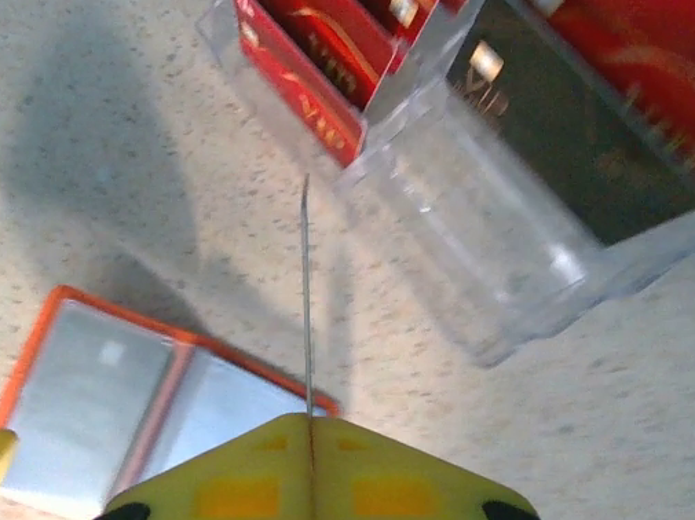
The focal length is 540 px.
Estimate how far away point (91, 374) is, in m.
0.242
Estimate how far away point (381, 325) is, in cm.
25.0
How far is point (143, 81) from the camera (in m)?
0.282
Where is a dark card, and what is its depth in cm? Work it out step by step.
Location: (586, 143)
Opposite edges: (473, 26), (661, 222)
Apparent size = sqrt((661 - 473)^2 + (222 - 26)^2) = 272 px
Physical size: about 8.6 cm
Distance = focal length * physical size / apparent size = 540 * 8.6 / 272 = 17.1 cm
